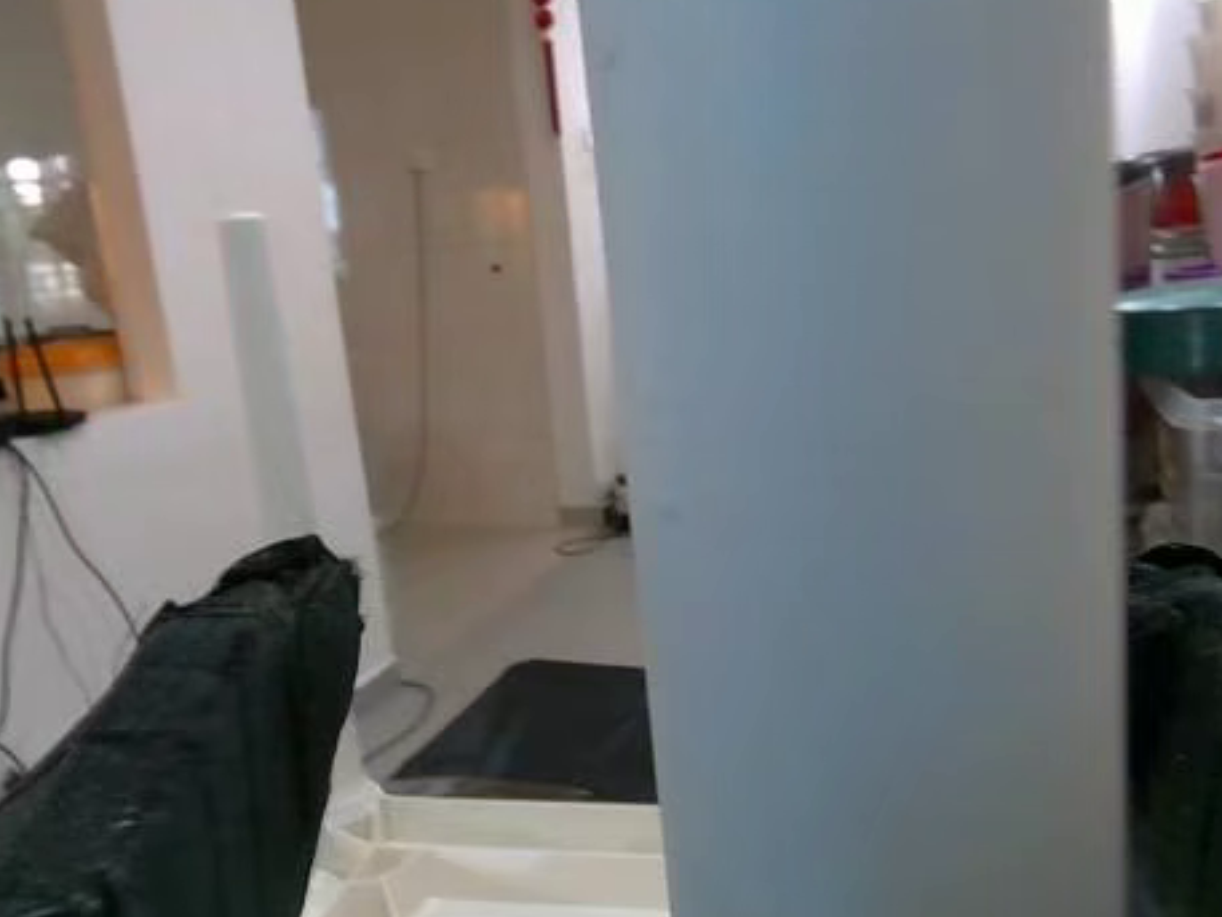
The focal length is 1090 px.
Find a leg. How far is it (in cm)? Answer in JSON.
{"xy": [843, 498], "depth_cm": 6.7}
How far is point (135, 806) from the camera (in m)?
0.06
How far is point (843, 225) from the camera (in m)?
0.07
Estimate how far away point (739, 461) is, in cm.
7.0
